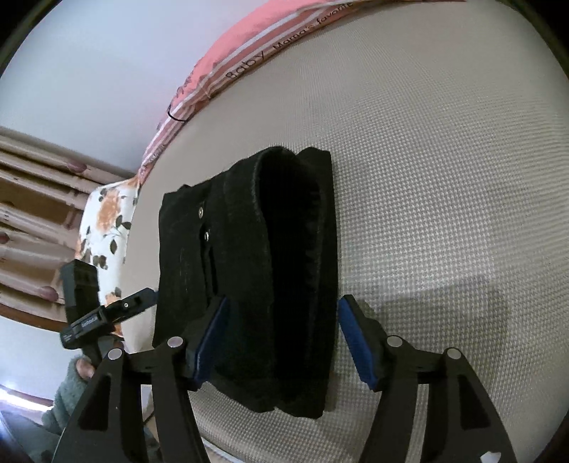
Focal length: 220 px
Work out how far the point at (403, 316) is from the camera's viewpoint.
Approx. 4.4 inches.
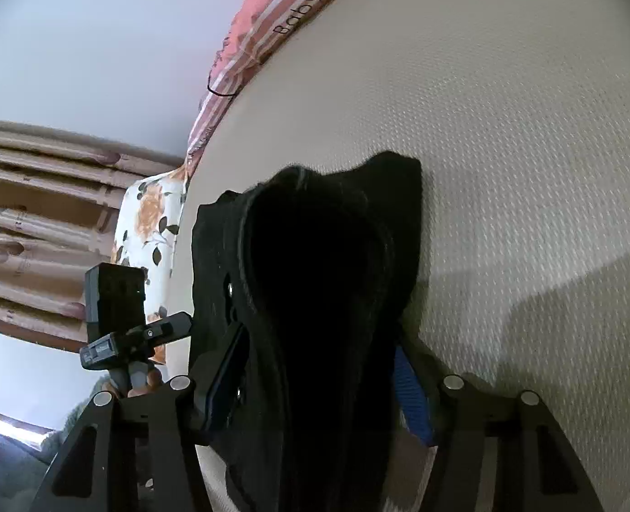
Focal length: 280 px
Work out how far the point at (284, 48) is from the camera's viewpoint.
Approx. 12.7 inches.
